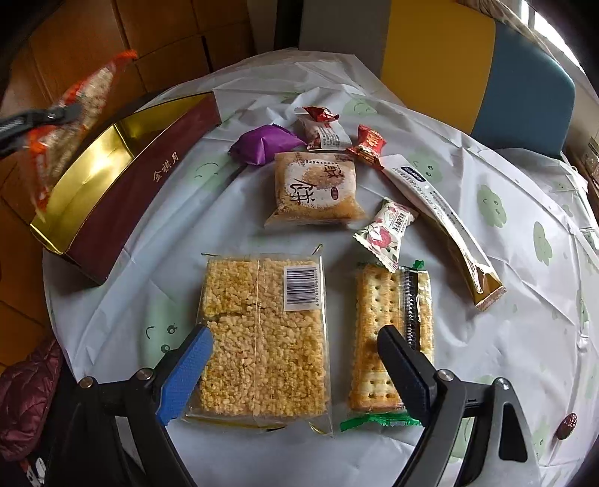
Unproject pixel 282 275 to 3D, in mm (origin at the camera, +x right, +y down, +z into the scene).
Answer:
(-6, 8, 131)

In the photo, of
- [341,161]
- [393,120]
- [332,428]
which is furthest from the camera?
[393,120]

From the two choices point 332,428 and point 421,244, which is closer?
point 332,428

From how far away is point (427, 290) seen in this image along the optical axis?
4.95 inches

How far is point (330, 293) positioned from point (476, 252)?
0.128m

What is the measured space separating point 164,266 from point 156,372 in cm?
11.3

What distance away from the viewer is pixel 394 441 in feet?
0.317

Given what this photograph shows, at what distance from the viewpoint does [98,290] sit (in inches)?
6.22

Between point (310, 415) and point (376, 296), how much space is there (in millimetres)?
76

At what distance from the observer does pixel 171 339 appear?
133 millimetres

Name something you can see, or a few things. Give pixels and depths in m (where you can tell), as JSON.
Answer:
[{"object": "maroon-sided box", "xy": [124, 187], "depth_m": 0.160}, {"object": "rice-cracker pack", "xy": [262, 337], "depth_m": 0.115}, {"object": "long cracker sleeve", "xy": [377, 306], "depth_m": 0.125}, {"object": "square pastry packet", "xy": [315, 187], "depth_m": 0.160}, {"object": "bag", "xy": [92, 100]}, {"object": "purple packet", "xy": [266, 144], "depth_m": 0.196}]

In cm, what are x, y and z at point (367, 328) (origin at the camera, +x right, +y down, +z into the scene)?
(4.1, 3.7, 11.8)

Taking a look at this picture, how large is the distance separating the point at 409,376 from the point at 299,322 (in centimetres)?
6.3

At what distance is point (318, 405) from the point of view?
3.85 inches

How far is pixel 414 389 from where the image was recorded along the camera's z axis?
0.067 m

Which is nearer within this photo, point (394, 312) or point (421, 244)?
point (394, 312)

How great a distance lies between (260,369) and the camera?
0.108 metres

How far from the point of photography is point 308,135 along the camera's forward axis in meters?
0.218
